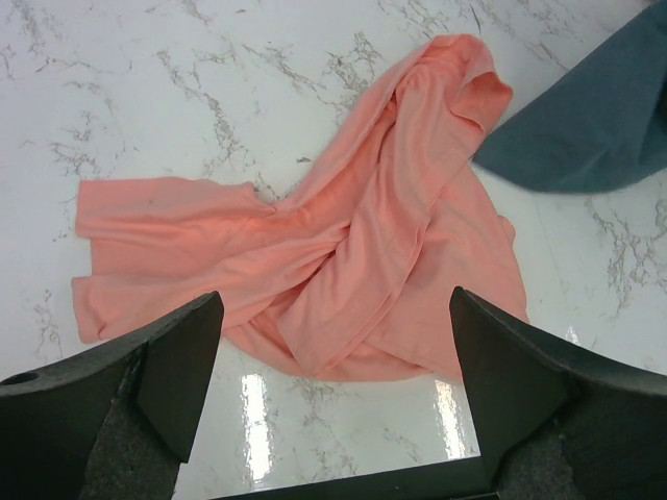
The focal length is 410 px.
Q: Tell me how far into the scene pixel 502,330 sits, measured from the camera. Tell me briefly.
A: Somewhere near 4.0 in.
Q: Compute the depth of pixel 617,197 in camera coordinates. Tell me briefly.
A: Somewhere near 17.2 in.
Q: Measure pixel 491,309 to pixel 553,53, straight line. Tell me briefly.
A: approx 20.1 in
Q: Does pixel 553,53 lie beyond 10 in of the camera? Write 1 for yes and 0 for no.
A: 1
Q: Let me know the depth of pixel 406,476. Tell me briefly.
A: Roughly 13.6 in from the viewpoint.
Q: Distance of pixel 491,309 from the lens? Tell me briefly.
A: Depth: 4.8 in.
Q: How far away does pixel 413,227 sit from the point where this was shot? Tell me briefly.
A: Estimated at 14.8 in.
